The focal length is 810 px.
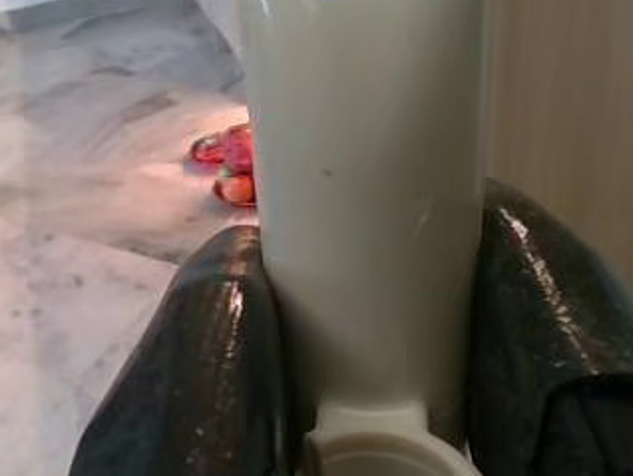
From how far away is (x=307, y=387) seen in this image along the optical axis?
0.248 ft

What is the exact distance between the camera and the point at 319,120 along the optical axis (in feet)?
0.223

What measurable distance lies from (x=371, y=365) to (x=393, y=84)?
2.5cm

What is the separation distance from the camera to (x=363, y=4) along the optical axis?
6.4 cm

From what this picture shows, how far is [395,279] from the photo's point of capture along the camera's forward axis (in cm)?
7.0

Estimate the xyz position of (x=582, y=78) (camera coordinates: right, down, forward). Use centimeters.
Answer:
(29.0, -17.4, 90.3)

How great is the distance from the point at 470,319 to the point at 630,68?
0.921 metres

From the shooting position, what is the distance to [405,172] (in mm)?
68

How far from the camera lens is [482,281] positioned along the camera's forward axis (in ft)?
0.246

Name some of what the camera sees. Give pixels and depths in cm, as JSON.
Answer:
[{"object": "dustpan handle", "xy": [359, 94], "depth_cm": 6.6}]

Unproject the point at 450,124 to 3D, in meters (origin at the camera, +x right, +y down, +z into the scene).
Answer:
(0.011, -0.010, 0.069)

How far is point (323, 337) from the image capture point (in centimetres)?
7.3

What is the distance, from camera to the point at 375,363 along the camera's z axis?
74mm
